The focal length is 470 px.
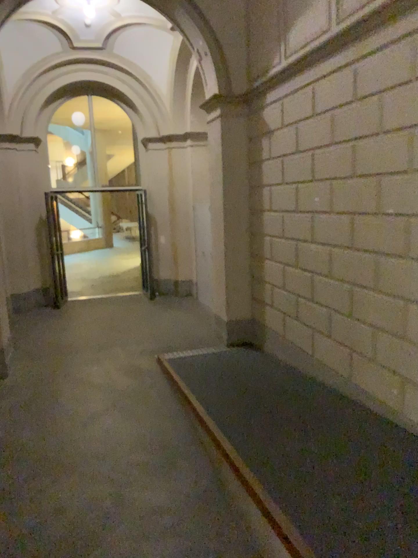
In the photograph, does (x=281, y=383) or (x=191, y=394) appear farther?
(x=281, y=383)

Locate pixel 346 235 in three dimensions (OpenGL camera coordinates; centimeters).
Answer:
(110, 34, -378)

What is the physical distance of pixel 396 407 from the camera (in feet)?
10.9

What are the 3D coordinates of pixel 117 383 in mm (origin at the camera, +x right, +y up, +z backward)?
(-971, -1117, -4914)

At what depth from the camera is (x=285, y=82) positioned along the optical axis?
4562 mm

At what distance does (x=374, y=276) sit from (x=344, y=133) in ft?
3.82

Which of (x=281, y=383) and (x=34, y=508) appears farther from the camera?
(x=281, y=383)

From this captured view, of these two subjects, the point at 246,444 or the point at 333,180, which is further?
the point at 333,180

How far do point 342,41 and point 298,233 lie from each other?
5.70 feet

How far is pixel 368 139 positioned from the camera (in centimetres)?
338

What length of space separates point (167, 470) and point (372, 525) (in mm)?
1564

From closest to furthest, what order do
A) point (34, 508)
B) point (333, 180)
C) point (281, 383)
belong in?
point (34, 508) → point (333, 180) → point (281, 383)

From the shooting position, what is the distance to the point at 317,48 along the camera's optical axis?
3924mm

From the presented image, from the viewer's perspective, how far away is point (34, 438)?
3.85 meters

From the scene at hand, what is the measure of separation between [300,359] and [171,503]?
2250 millimetres

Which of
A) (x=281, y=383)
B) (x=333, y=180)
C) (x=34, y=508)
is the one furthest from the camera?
(x=281, y=383)

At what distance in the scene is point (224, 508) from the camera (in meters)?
2.91

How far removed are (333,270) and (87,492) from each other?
2.57 m

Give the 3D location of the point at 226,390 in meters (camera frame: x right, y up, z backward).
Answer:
(0.15, -1.03, -4.26)

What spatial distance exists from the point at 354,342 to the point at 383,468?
1.24 metres

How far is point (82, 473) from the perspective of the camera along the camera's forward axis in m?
3.35

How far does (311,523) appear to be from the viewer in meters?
2.25

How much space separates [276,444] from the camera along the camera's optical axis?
3.11 meters
